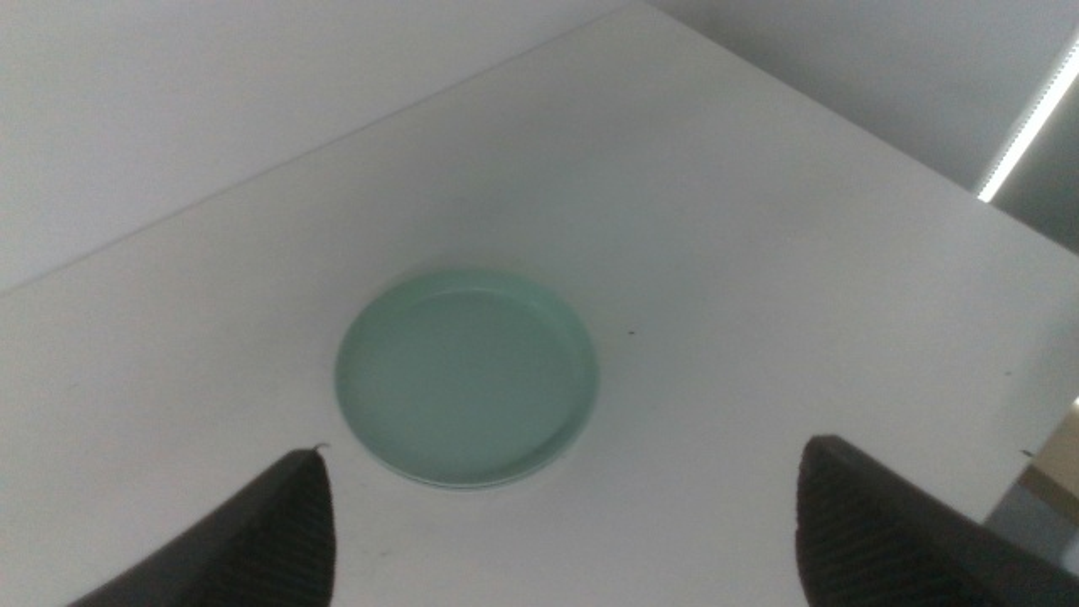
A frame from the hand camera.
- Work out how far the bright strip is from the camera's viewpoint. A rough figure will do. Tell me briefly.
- Close to 30 in.
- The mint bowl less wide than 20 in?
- Yes
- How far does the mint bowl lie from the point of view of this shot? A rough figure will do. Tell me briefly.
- I'd say 22 in.
